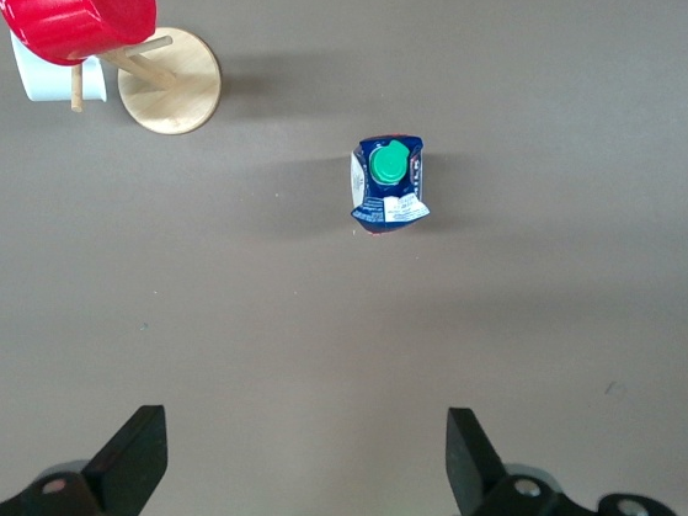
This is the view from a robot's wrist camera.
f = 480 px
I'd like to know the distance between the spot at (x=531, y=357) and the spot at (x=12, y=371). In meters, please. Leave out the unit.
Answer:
0.709
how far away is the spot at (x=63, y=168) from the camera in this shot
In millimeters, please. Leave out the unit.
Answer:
603
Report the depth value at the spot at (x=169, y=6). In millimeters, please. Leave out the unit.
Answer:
567
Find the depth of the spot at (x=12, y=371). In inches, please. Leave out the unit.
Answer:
25.7
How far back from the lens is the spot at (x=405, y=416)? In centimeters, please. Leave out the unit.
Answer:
64.9
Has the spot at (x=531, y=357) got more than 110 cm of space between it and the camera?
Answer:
no
